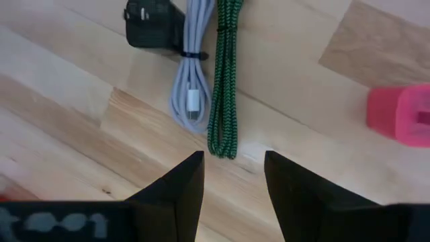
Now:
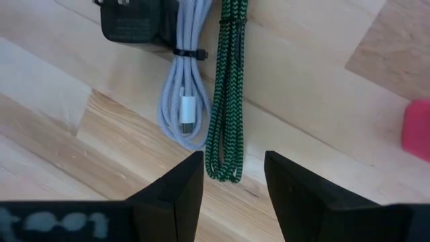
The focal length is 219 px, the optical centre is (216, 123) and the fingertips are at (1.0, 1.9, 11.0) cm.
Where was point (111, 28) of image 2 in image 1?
[134, 37]
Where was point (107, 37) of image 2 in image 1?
[131, 43]
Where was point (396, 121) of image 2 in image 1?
[361, 105]
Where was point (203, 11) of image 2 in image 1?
[203, 22]
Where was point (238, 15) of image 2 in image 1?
[230, 24]
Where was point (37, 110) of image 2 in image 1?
[68, 107]
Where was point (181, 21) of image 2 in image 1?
[186, 30]
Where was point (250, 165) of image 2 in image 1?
[243, 143]
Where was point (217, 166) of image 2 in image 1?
[217, 145]
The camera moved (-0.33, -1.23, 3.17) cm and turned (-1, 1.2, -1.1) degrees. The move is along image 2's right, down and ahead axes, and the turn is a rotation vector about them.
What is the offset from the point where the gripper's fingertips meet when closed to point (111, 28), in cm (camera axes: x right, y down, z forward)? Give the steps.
Match in image 1: (134, 37)
Lens distortion: small
Without the rotation = (134, 37) rotated by (1, -1.2, 1.1) degrees = (130, 30)
Disparity in x = 130 - 111 = 19 px
Pixels from centre = 130 - 216 = -86 px
Depth = (focal length * move right - pixels from centre * move ahead) / disparity = (219 * (-0.33) - (-86) * 3.17) / 19 = (-72.27 - (-272.62)) / 19 = 200.35 / 19 = 10.5 cm
Right of the camera = (x - centre x) * depth / focal length = (111 - 216) * 10.5 / 219 = -5.0 cm
Down from the camera = (y - centre y) * depth / focal length = (28 - 123) * 10.5 / 219 = -4.6 cm
Offset = (right, down, depth) - fingertips = (-5.0, -4.6, 10.5) - (1.0, 1.9, 11.0) = (-6.0, -6.5, -0.5) cm
If I closed now, would that point be between the fingertips? no
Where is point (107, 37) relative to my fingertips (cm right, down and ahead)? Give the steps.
Match in image 1: (131, 43)
Lens distortion: small
Without the rotation = (131, 43) rotated by (1, -1.2, 1.1) degrees = (127, 36)
Disparity in x = 127 - 107 = 20 px
Pixels from centre = 127 - 216 = -89 px
Depth = (focal length * move right - pixels from centre * move ahead) / disparity = (219 * (-0.33) - (-89) * 3.17) / 20 = (-72.27 - (-282.13)) / 20 = 209.86 / 20 = 10.5 cm
Right of the camera = (x - centre x) * depth / focal length = (107 - 216) * 10.5 / 219 = -5.2 cm
Down from the camera = (y - centre y) * depth / focal length = (37 - 123) * 10.5 / 219 = -4.1 cm
Offset = (right, down, depth) - fingertips = (-5.2, -4.1, 10.5) - (1.0, 1.9, 11.0) = (-6.2, -6.0, -0.5) cm
If I closed now, would that point be between the fingertips? no
